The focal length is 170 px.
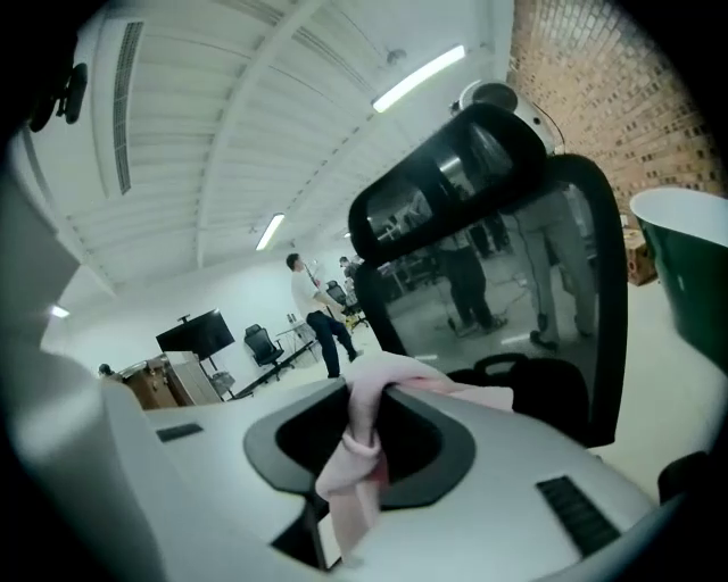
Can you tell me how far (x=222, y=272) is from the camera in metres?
3.221

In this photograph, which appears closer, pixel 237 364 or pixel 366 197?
pixel 366 197

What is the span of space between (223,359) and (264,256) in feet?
8.802

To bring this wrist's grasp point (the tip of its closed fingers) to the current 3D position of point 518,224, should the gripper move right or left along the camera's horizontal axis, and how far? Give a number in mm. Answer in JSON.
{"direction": "right", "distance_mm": 228}

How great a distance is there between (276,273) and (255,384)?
275.2cm

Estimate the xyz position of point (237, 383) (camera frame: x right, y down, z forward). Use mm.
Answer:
(-2527, 1905, 2748)

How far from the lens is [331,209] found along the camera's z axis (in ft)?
14.269

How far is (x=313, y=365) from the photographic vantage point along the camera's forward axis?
289.0cm

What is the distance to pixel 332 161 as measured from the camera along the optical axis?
2438 millimetres

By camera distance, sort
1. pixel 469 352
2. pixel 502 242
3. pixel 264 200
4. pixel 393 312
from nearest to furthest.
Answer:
pixel 502 242 < pixel 469 352 < pixel 393 312 < pixel 264 200

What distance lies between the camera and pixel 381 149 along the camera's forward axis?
276.6cm

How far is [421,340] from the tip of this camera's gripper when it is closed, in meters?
0.260

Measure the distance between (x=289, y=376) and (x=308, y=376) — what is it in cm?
63.9

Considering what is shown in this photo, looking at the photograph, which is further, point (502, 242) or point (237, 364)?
point (237, 364)

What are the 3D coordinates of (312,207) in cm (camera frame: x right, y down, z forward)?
(-118.8, -192.1, 373.0)

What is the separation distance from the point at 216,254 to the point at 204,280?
2.101 feet

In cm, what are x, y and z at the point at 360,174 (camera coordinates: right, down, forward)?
(-6.2, -250.1, 334.1)

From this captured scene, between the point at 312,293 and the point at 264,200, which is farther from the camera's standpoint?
the point at 264,200

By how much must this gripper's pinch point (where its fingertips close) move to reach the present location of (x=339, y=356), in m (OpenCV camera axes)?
(-0.382, 1.070, 2.635)

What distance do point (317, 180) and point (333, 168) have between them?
15.28 inches

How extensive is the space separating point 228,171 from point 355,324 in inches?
144.56

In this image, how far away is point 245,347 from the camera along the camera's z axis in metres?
3.142

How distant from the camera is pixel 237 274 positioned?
3474mm

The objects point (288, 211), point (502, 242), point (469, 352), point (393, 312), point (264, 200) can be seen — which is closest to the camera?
point (502, 242)

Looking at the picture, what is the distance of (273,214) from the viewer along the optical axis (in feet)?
10.289

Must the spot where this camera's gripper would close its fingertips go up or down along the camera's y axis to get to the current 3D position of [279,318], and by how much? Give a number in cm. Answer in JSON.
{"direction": "down", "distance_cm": 67.9}

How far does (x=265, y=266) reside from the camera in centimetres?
409.1
